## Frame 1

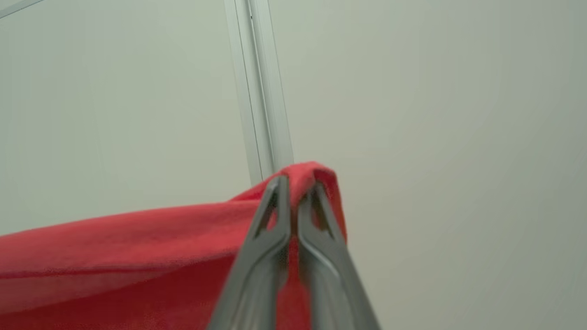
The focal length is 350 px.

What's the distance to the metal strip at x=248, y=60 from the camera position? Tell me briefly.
The metal strip at x=248, y=60 sits about 56.5cm away.
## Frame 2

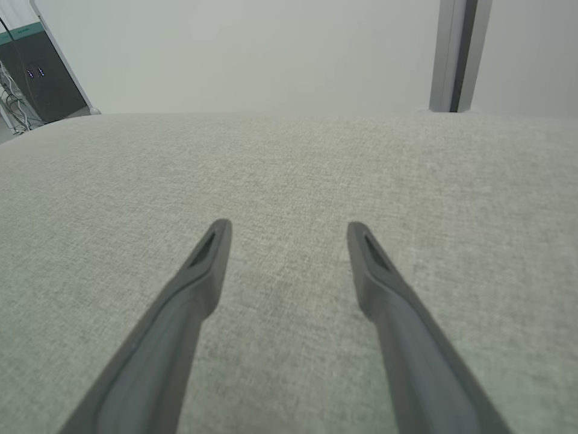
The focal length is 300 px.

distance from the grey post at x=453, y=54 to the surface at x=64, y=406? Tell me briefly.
It's about 57.4cm.
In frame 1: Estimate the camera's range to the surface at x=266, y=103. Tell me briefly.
It's about 55.5cm away.
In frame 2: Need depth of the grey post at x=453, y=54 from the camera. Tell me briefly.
That's 44.3cm.
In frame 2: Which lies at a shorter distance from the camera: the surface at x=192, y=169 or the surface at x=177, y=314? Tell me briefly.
The surface at x=177, y=314 is closest.
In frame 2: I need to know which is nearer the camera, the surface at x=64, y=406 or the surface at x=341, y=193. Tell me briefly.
The surface at x=64, y=406 is nearer.
